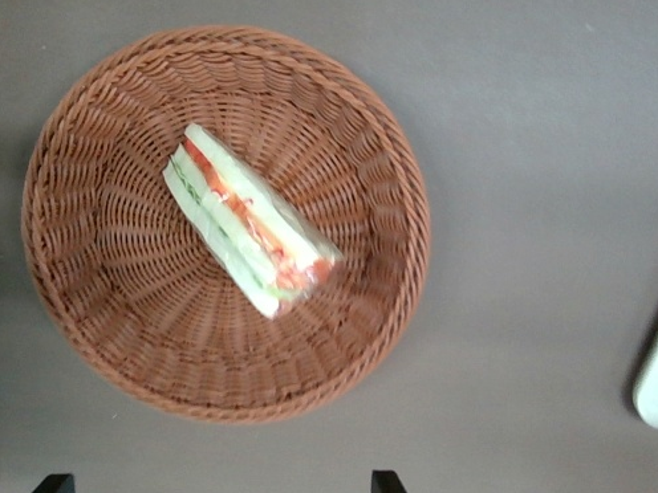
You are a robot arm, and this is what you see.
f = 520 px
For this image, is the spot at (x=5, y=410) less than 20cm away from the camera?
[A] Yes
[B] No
[B] No
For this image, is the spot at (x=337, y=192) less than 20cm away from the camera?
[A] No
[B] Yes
[A] No
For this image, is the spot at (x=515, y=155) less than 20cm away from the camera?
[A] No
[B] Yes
[A] No
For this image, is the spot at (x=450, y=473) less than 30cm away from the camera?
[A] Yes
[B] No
[B] No
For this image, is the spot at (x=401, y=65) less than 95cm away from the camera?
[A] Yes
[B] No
[A] Yes
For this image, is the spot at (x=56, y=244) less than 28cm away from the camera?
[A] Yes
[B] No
[B] No
